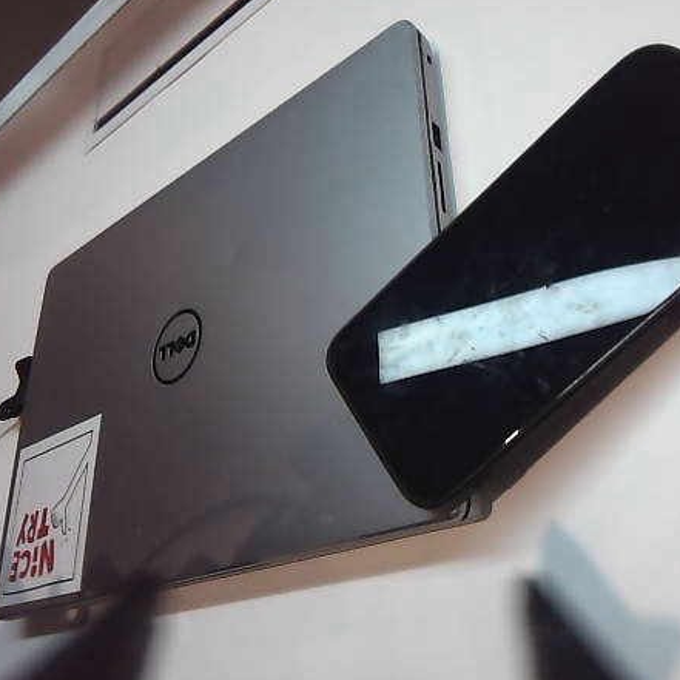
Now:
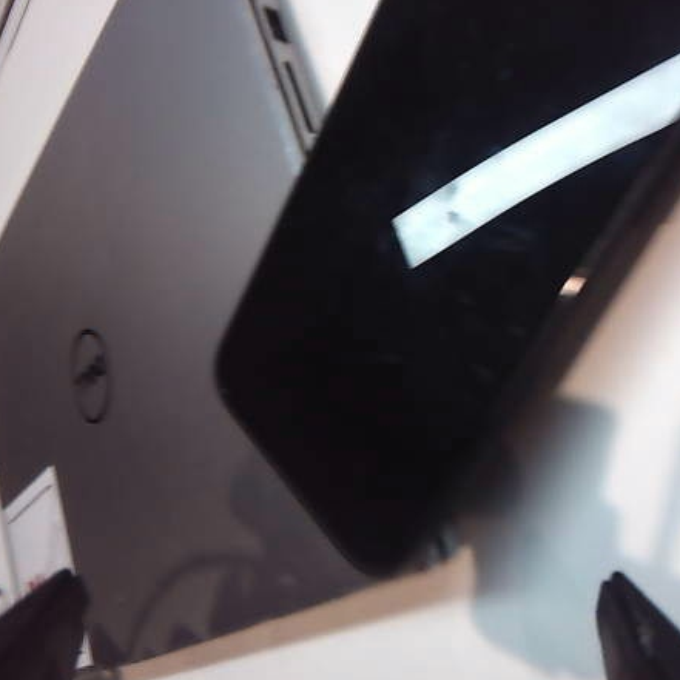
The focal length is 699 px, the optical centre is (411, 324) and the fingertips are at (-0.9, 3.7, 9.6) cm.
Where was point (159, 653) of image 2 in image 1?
[168, 579]
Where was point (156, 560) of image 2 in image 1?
[193, 500]
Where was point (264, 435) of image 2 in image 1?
[357, 400]
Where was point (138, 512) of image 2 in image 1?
[186, 460]
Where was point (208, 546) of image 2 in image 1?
[255, 490]
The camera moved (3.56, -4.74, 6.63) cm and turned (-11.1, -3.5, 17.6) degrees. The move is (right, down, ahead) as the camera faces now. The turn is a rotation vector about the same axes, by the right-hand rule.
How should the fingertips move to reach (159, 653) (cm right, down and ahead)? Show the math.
Same point in image 1: (168, 579)
Lens distortion: small
Without the rotation = (168, 579) rotated by (11.1, 3.5, -17.6) degrees = (288, 483)
Parallax in y = 483 - 653 = -170 px
Pixels from centre = 483 - 324 = 159 px
Depth = (focal length * move down - pixels from centre * move ahead) / parallax = (699 * (-4.74) - 159 * 6.63) / (-170) = (-3313.26 - 1054.17) / (-170) = -4367.43 / (-170) = 25.7 cm
Right of the camera ≈ -9.1 cm
Down from the camera ≈ 11.9 cm
From the fingertips = (right, down, depth) - fingertips = (-9.1, 11.9, 25.7) - (-0.9, 3.7, 9.6) = (-8.2, 8.2, 16.1) cm
Between the fingers? no
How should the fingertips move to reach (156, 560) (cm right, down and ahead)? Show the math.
Same point in image 1: (193, 500)
Lens distortion: small
Without the rotation = (193, 500) rotated by (11.1, 3.5, -17.6) degrees = (285, 409)
Parallax in y = 409 - 560 = -151 px
Pixels from centre = 409 - 324 = 85 px
Depth = (focal length * move down - pixels from centre * move ahead) / parallax = (699 * (-4.74) - 85 * 6.63) / (-151) = (-3313.26 - 563.55) / (-151) = -3876.81 / (-151) = 25.7 cm
Right of the camera = (x - centre x) * depth / focal length = (156 - 411) * 25.7 / 699 = -9.4 cm
Down from the camera = (y - centre y) * depth / focal length = (560 - 324) * 25.7 / 699 = 8.7 cm
From the fingertips = (right, down, depth) - fingertips = (-9.4, 8.7, 25.7) - (-0.9, 3.7, 9.6) = (-8.5, 5.0, 16.1) cm
Between the fingers? no
